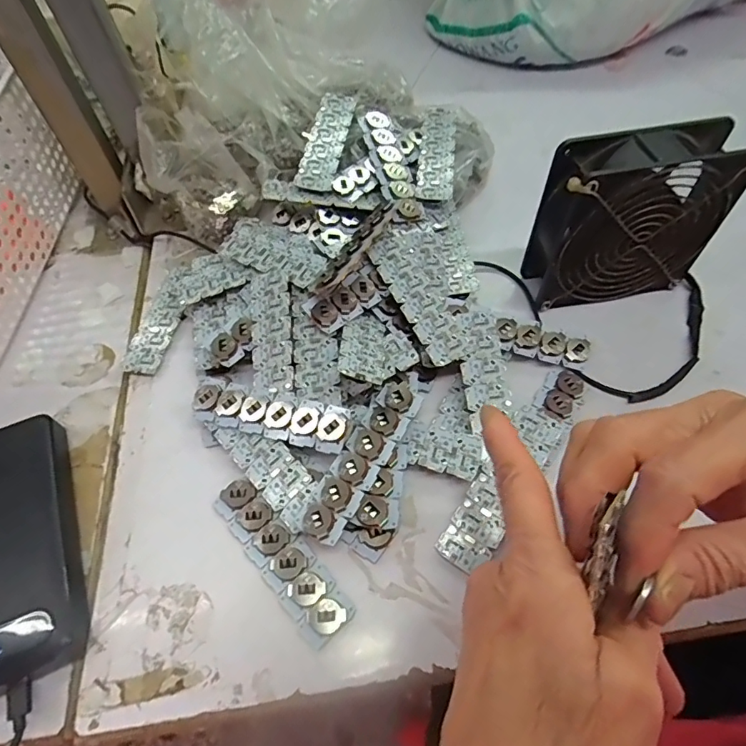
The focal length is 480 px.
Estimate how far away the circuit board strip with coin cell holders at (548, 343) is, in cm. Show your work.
Opposite edges: (497, 331), (589, 354)
True size ≈ 6.8 cm
Size in the image = √((589 - 497)² + (354 - 331)²) = 95 px
Depth = focal length × true size / size in the image = 480 × 6.8 / 95 = 34.4 cm
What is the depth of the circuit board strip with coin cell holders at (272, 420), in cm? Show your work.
Opposite edges: (195, 395), (348, 434)
True size ≈ 10.2 cm
Size in the image = √((348 - 195)² + (434 - 395)²) = 158 px
Depth = focal length × true size / size in the image = 480 × 10.2 / 158 = 31.0 cm
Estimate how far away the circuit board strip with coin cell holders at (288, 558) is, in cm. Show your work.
Opposite edges: (228, 484), (336, 631)
True size ≈ 10.6 cm
Size in the image = √((336 - 228)² + (631 - 484)²) = 182 px
Depth = focal length × true size / size in the image = 480 × 10.6 / 182 = 28.0 cm
